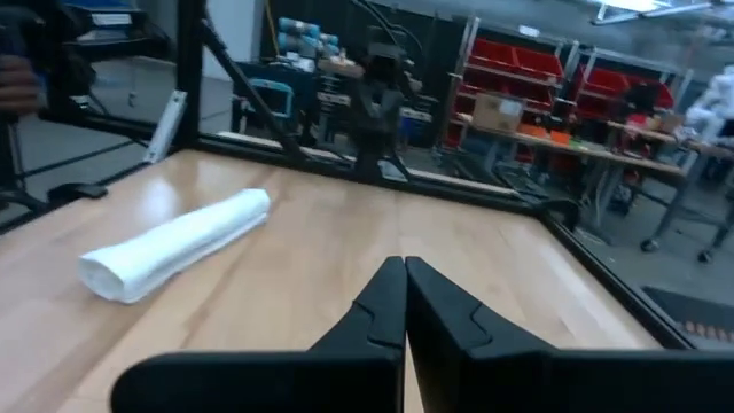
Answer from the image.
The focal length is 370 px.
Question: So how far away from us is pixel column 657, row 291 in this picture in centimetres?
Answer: 240.8

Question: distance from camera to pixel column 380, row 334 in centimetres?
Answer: 6.3

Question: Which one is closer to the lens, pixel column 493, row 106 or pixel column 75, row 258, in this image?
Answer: pixel column 75, row 258

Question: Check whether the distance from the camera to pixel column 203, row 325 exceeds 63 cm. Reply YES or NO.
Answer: NO.

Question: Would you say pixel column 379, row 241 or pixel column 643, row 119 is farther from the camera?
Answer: pixel column 643, row 119

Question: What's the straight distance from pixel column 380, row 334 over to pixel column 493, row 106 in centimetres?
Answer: 269.0

